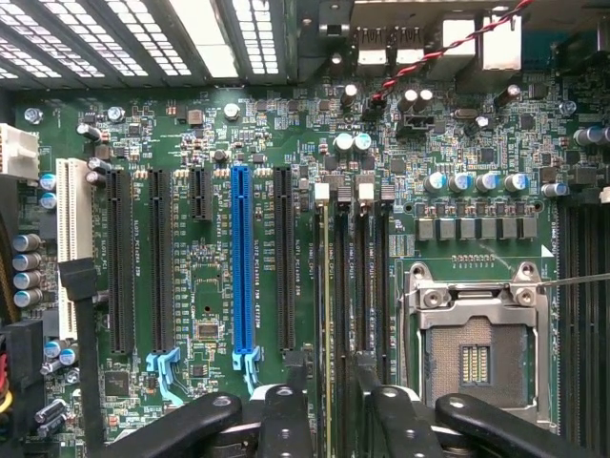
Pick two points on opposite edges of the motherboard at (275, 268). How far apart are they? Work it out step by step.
True span ≈ 26.5 cm
Edge pixels: (25, 276), (557, 261)
Span in pixels = √((557 - 25)² + (276 - 261)²) = 532 px
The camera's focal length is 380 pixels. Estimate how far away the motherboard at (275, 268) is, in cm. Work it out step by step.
Depth = focal length · true span / span in pixels = 380 · 26.5 / 532 = 18.9 cm
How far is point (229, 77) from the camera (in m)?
0.18
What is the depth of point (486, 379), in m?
0.19
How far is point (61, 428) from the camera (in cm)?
18.9
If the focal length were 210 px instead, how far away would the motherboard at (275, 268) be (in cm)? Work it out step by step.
Depth = focal length · true span / span in pixels = 210 · 26.5 / 532 = 10.5 cm
